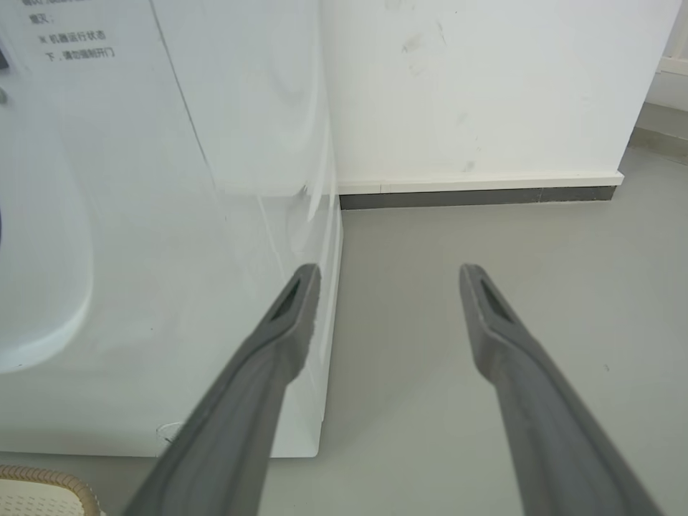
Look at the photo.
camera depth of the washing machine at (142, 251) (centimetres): 23
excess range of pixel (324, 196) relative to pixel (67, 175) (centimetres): 37
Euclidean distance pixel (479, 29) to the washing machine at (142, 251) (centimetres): 71
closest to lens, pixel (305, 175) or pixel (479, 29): pixel (305, 175)
